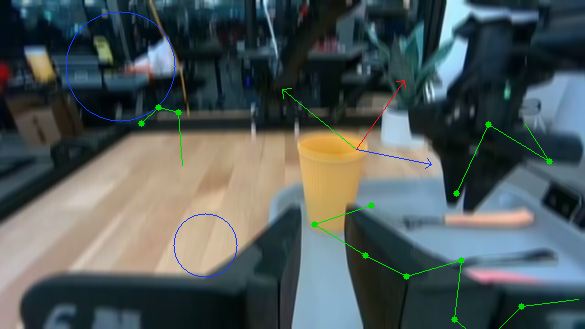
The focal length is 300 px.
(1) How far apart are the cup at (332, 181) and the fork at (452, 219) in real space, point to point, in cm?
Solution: 19 cm.
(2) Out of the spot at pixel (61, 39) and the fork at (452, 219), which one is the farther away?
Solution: The spot at pixel (61, 39).
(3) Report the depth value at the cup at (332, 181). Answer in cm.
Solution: 34 cm.
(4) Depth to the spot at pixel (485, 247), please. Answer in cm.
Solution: 36 cm.
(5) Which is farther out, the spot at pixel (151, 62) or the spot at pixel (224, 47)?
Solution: The spot at pixel (224, 47).
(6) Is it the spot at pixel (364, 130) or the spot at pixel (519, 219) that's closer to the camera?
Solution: The spot at pixel (519, 219).
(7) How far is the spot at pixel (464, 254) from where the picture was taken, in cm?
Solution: 35 cm.
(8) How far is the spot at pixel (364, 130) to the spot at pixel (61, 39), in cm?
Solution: 347 cm.
